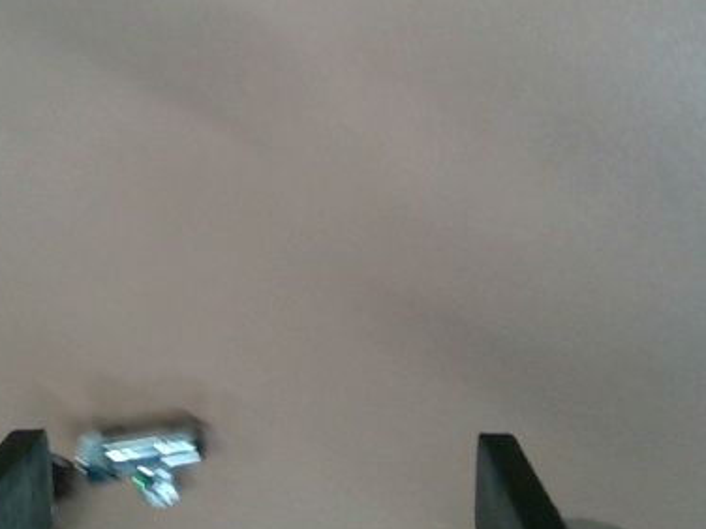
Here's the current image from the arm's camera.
Distance of the spot at pixel (205, 57) from the lens?
Options: 18.3 inches | 11.1 inches
11.1 inches
Distance of the spot at pixel (4, 413) from the lens?
Options: 4.0 inches | 7.6 inches | 14.4 inches
14.4 inches
Distance of the spot at pixel (616, 38) from the lens?
Options: 5.3 inches | 21.3 inches | 10.7 inches | 42.7 inches
10.7 inches
Distance of the spot at pixel (504, 402) from the lens?
Options: 50.4 inches | 26.1 inches | 97.4 inches | 13.5 inches
13.5 inches
Distance of the spot at pixel (325, 419) from the lens?
Options: 29.7 inches | 6.5 inches | 13.9 inches
13.9 inches
Distance of the spot at pixel (637, 92) from the lens?
Options: 11.0 inches | 5.8 inches
11.0 inches
What is the depth value of the spot at pixel (126, 509)?
Options: 15.2 inches | 26.3 inches
15.2 inches
Using depth, how far is the spot at pixel (205, 57) from the spot at pixel (504, 402)?
Options: 14.2 inches | 8.0 inches
8.0 inches
